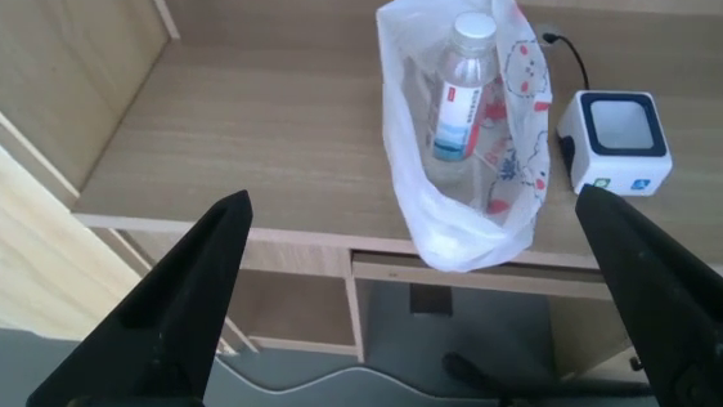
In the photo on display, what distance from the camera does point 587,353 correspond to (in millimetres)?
885

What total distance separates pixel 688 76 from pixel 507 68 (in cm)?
30.9

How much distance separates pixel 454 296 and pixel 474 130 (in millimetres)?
797

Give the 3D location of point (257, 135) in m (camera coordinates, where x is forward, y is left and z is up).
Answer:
(0.554, 0.133, 0.084)

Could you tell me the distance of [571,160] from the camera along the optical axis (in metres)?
0.498

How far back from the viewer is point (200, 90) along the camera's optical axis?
60.4cm

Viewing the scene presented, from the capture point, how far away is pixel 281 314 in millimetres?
1007

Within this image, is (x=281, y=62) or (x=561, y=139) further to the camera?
(x=281, y=62)

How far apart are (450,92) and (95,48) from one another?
0.424 metres

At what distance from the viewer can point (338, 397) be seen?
3.318 feet

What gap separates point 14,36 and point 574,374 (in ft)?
3.599

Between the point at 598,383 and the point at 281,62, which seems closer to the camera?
the point at 281,62

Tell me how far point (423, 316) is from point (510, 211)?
2.440 ft

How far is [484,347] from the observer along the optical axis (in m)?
1.072

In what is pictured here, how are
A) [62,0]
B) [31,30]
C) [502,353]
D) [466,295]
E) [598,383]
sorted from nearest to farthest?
[31,30], [62,0], [598,383], [502,353], [466,295]

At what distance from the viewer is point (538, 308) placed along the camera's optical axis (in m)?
1.132

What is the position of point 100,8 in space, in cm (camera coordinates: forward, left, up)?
(52.8, 31.1, 23.2)

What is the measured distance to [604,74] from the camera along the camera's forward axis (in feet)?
2.033

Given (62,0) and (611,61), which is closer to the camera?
(62,0)

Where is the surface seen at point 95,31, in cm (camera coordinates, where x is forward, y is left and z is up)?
(52.1, 31.4, 20.2)

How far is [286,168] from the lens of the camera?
20.58 inches

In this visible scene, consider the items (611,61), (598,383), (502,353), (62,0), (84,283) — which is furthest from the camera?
(502,353)

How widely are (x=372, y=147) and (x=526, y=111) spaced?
0.185 meters
